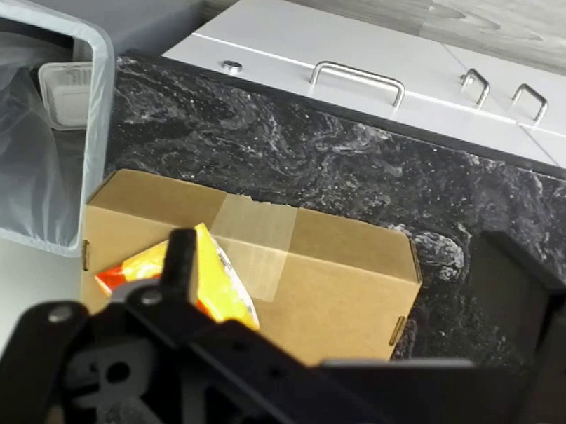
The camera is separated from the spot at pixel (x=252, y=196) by fifty-five centimetres.
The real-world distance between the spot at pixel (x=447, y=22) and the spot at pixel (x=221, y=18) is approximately seventy-nine centimetres.
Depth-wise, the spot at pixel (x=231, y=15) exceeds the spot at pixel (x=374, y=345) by thirty-six centimetres.
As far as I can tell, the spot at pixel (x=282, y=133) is fifty-two centimetres from the camera.
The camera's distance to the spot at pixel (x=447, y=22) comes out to one hundred forty centimetres.
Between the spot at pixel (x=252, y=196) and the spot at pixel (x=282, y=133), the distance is eight centimetres.
